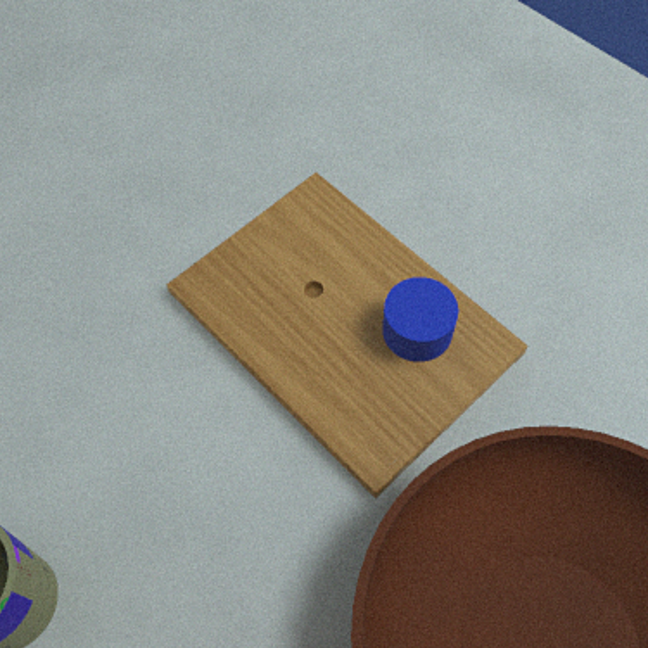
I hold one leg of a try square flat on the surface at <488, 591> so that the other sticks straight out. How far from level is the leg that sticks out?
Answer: about 89 deg
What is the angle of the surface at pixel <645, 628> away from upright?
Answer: about 68 deg
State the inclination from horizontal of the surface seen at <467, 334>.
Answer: about 0 deg
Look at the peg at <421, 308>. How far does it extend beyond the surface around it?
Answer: about 2.2 centimeters
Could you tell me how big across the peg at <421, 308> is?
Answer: about 3.5 centimeters
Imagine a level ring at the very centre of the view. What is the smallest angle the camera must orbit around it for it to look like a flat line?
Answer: about 61 deg
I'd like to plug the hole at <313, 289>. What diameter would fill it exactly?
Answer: about 1.0 centimeters
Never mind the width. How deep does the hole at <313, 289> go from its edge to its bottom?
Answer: about 0.6 centimeters
